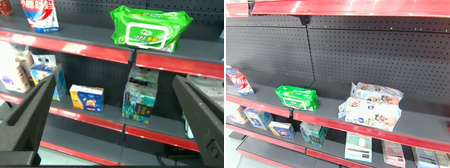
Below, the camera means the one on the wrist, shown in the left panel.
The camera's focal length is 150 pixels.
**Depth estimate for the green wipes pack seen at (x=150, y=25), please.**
428 mm

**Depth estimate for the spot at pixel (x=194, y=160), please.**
965 mm

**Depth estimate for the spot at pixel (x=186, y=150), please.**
971 mm

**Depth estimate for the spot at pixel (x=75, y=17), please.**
680 mm

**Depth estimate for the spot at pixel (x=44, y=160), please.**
996 mm

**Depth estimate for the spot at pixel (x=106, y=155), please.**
949 mm

